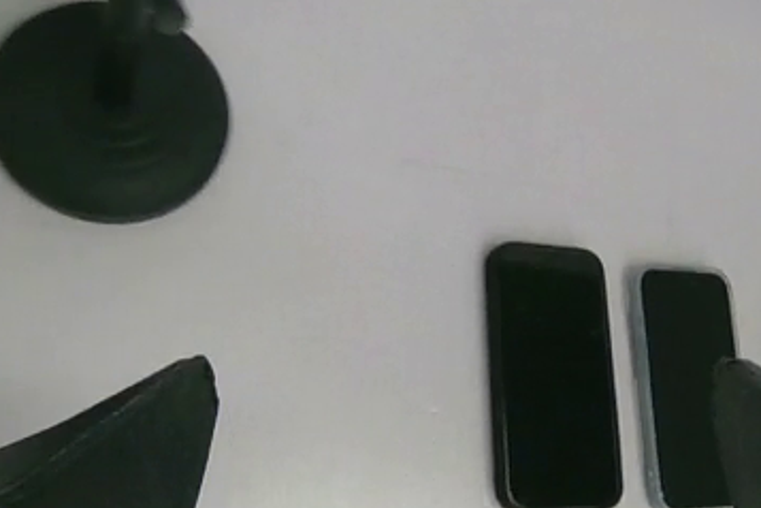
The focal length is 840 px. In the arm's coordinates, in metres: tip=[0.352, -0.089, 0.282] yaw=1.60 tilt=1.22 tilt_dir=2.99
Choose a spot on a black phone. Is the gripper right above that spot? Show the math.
Black phone: at (683, 329)
Where the gripper would land: (207, 471)
Gap right in the image ~ 0.275 m
Gap up in the image ~ 0.092 m
Image right, in the arm's axes = (cos(yaw), sin(yaw)) = (cos(1.60), sin(1.60)) = (-0.029, 1.000)
Image up, in the arm's axes = (-sin(yaw), cos(yaw)) = (-1.000, -0.029)
Move = gap right * image right + gap up * image up = 0.275 * (-0.029, 1.000) + 0.092 * (-1.000, -0.029) = (-0.100, 0.272) m
Target = tip + move = (0.352, -0.089) + (-0.100, 0.272) = (0.252, 0.183) m
Distance to move = sqrt((-0.100)**2 + 0.272**2) = 0.290 m
Lined up (within 0.02 m)? 0.290 >= 0.02, so no
